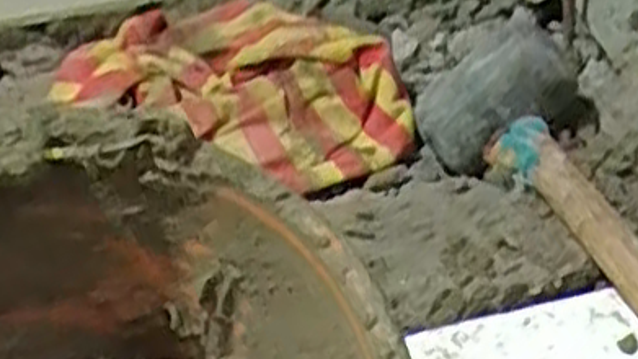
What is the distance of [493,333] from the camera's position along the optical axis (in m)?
0.559

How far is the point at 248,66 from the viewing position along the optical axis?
69.9 centimetres

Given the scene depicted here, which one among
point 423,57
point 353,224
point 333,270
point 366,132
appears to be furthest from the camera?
point 423,57

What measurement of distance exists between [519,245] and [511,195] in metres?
0.037

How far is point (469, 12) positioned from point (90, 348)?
1.294 feet

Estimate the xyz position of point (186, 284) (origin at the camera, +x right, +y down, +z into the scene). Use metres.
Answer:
(-0.058, 0.047, 0.468)

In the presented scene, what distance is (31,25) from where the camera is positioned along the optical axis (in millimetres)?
742

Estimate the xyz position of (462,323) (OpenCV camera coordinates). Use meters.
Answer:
(0.078, 0.079, 0.565)

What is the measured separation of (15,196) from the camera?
441mm

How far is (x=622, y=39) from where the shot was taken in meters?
0.647

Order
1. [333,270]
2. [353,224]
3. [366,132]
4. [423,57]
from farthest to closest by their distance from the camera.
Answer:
[423,57] > [366,132] > [353,224] > [333,270]

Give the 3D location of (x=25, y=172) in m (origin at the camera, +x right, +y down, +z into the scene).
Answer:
(-0.116, -0.003, 0.426)

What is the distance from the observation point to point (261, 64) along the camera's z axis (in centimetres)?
69.7

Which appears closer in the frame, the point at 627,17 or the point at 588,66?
the point at 627,17

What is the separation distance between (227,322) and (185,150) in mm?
90

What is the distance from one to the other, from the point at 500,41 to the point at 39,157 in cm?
30.6

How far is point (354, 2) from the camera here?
30.57 inches

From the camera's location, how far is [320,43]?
70.1cm

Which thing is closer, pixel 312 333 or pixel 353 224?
pixel 312 333

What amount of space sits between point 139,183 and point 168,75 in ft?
0.933

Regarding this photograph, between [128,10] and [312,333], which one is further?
[128,10]

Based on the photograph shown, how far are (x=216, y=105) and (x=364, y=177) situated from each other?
0.110 m

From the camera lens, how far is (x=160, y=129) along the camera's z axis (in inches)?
16.66
